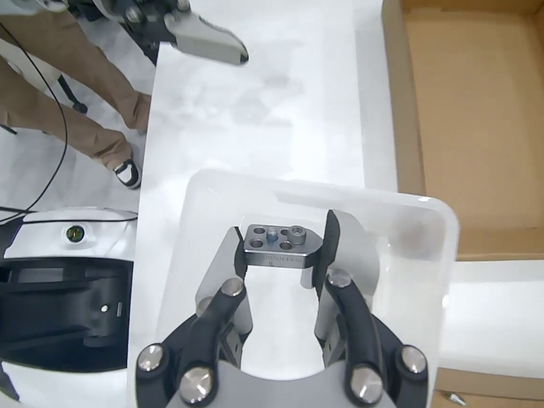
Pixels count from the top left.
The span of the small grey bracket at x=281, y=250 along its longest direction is 3.8 cm.
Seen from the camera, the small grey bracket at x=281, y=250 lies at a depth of 11.3 cm.
